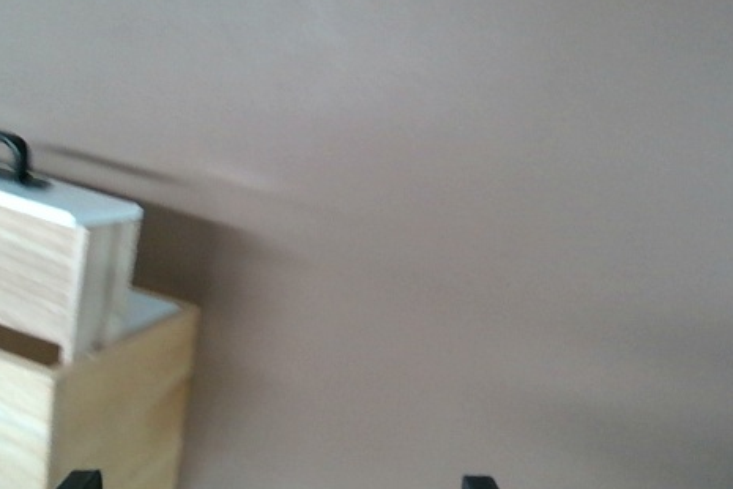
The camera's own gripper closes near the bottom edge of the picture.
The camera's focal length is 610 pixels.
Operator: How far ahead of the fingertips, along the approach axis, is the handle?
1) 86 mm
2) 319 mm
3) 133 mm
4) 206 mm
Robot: 2
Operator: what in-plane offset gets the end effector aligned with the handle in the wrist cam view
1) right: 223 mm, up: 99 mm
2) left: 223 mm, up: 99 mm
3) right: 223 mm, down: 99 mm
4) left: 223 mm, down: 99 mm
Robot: 2
